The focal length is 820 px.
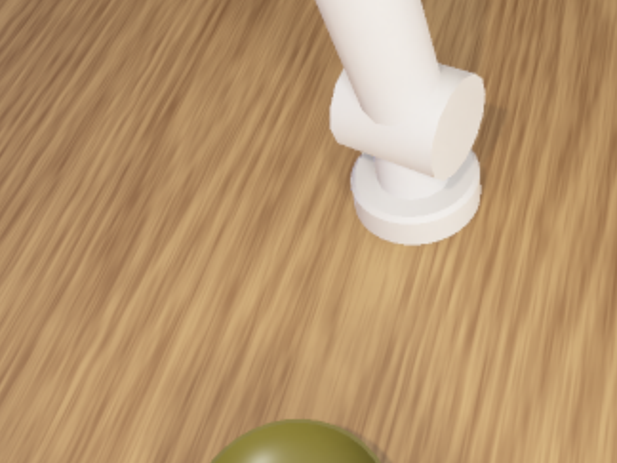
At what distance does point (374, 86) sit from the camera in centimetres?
56.9

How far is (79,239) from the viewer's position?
763 mm

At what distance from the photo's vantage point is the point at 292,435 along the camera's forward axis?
1.859ft

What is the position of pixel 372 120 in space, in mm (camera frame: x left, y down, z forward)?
(-47, -82, 617)

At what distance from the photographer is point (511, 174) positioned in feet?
2.362

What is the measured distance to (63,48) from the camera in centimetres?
96.2

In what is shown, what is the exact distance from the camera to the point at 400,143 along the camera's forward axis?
0.611 metres

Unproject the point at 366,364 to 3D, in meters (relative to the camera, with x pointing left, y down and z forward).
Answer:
(-0.044, 0.102, 0.625)

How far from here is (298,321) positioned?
2.170ft

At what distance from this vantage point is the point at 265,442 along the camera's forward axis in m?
0.567

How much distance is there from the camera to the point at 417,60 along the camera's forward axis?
559mm
